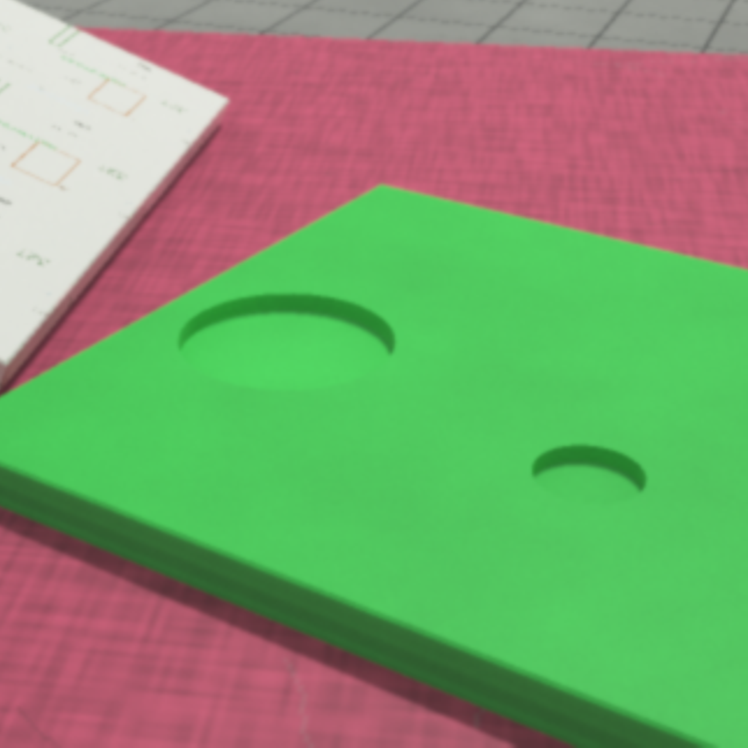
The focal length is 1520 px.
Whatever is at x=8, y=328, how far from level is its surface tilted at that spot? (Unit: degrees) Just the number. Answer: 22
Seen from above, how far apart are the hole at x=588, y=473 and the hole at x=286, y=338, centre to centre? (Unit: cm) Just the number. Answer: 7
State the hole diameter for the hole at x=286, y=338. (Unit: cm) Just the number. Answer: 4
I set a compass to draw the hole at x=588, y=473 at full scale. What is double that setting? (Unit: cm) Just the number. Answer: 2
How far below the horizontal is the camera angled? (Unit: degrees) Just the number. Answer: 28
